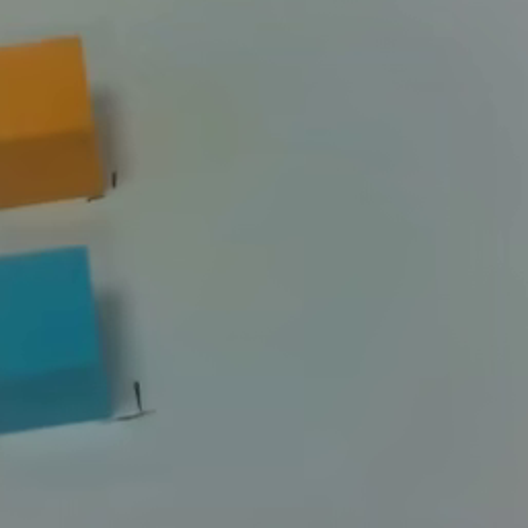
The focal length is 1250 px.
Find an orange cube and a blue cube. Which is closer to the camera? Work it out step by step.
Orange cube: at (29, 93), depth ≈ 41.2 cm
Blue cube: at (33, 374), depth ≈ 35.8 cm
Comparison: 35.8 < 41.2
Closer to the camera: blue cube
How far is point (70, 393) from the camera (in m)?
0.371
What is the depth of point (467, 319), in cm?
40.5
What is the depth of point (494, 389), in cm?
39.0
